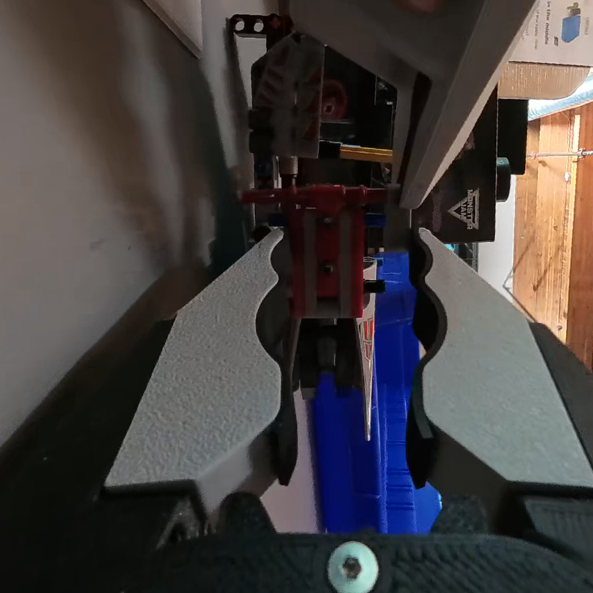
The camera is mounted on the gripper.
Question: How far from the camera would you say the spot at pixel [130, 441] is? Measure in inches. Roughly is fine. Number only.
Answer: 3

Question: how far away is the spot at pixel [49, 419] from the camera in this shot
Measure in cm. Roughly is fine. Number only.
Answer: 9

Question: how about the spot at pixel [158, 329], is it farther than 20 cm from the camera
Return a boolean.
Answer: False

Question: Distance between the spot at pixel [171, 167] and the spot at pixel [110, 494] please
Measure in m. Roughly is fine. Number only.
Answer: 0.10

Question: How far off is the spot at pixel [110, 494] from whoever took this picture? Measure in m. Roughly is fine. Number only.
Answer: 0.07

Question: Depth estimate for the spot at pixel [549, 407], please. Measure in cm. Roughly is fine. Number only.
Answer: 7

